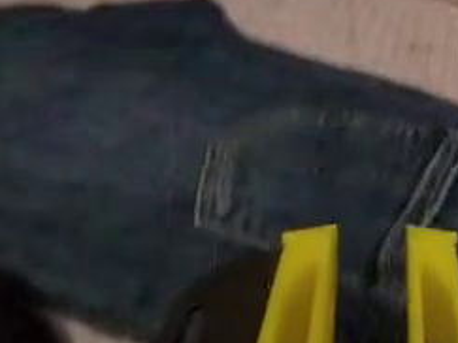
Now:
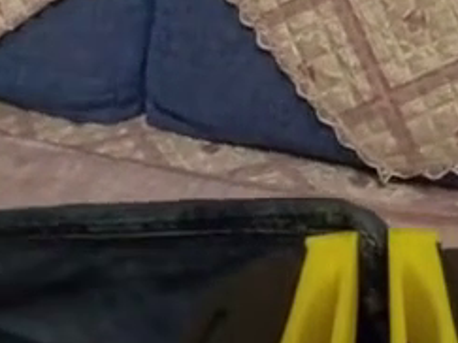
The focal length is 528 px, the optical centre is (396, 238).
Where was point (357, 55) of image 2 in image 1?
out of view
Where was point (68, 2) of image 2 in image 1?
out of view
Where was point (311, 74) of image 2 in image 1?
out of view
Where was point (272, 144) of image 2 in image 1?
out of view
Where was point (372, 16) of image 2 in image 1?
out of view
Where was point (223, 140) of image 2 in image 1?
out of view
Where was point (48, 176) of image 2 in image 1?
out of view
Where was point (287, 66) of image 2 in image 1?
out of view
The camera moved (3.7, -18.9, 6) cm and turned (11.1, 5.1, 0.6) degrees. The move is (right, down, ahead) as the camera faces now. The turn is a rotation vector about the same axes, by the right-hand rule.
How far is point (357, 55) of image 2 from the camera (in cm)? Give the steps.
In image 1: out of view, so can't triangulate
Depth ≈ 82.1 cm
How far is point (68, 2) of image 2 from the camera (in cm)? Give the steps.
In image 1: out of view, so can't triangulate
Depth ≈ 82.2 cm
